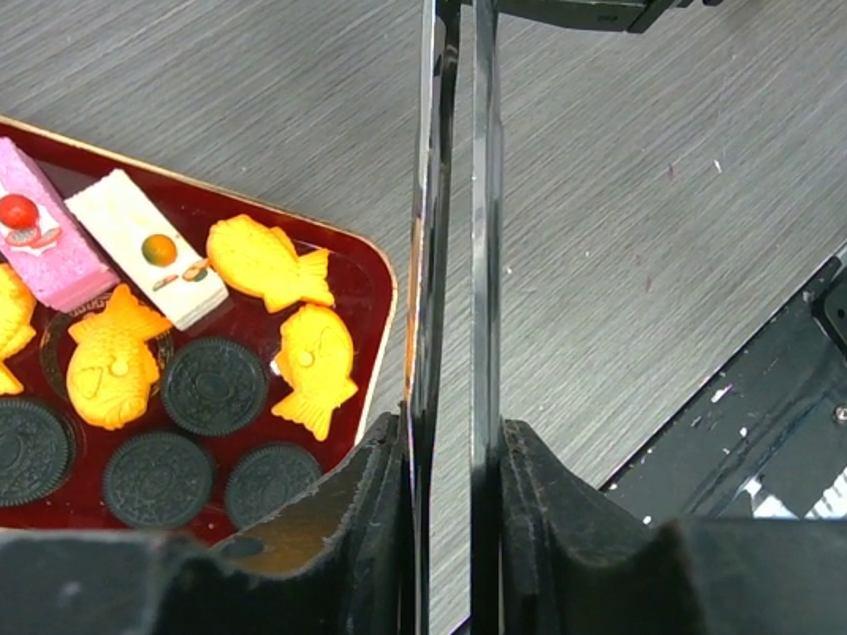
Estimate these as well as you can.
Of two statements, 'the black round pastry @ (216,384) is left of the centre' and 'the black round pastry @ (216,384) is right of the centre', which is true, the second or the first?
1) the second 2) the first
2
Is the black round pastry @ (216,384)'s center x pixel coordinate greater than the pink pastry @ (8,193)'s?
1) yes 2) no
1
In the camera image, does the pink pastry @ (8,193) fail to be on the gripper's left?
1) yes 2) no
2
